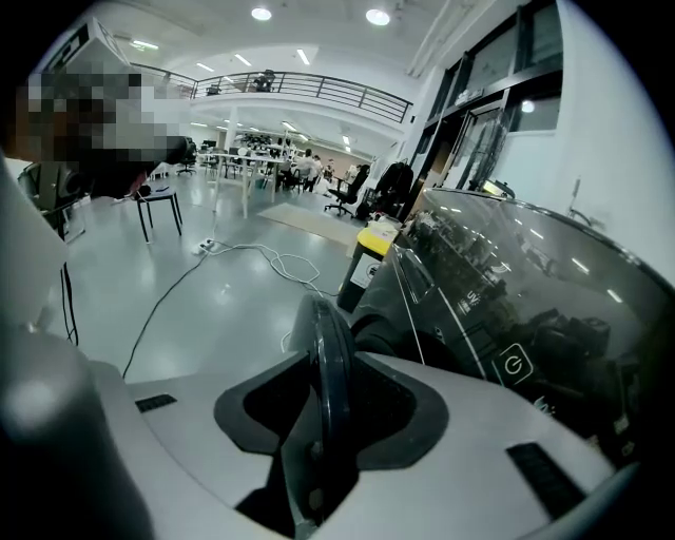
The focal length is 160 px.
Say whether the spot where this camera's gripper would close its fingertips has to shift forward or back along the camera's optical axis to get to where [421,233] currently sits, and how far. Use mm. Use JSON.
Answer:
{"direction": "forward", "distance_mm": 94}

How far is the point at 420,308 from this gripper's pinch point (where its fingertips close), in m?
0.106

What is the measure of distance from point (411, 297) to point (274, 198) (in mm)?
3316

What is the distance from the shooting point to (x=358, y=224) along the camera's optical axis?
310.2cm

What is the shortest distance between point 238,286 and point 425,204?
1.111 m

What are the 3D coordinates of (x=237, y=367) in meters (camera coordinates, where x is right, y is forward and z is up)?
(-0.438, 0.606, -0.427)

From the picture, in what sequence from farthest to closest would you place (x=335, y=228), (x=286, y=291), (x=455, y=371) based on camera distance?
(x=335, y=228), (x=286, y=291), (x=455, y=371)

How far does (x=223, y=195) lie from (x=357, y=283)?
2.816 metres

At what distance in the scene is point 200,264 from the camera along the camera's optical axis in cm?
100.5

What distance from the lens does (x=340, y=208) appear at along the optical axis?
3.315 m

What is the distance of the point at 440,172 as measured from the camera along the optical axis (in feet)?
7.099

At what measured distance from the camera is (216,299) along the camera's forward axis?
846mm

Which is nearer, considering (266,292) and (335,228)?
(266,292)

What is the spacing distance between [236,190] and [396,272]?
11.918ft

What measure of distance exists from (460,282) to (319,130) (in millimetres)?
6176

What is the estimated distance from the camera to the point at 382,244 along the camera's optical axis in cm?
85.2

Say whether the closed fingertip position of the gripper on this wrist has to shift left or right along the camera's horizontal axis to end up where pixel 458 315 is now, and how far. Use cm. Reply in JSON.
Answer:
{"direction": "right", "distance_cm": 9.9}

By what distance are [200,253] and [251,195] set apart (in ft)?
6.971

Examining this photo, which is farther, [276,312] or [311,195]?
[311,195]

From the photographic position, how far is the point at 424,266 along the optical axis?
0.168 m

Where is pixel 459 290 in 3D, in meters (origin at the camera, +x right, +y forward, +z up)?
(0.099, 0.106, -0.013)

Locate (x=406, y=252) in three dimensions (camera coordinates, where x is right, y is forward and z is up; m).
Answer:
(0.111, 0.229, 0.033)

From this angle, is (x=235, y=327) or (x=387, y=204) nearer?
(x=235, y=327)

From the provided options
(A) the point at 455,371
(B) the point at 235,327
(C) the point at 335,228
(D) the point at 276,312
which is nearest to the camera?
(A) the point at 455,371

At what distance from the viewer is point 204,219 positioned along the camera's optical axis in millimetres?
1509

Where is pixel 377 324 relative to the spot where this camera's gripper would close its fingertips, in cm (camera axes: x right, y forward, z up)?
(7.9, 14.7, -3.0)

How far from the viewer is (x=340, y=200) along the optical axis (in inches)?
132.97
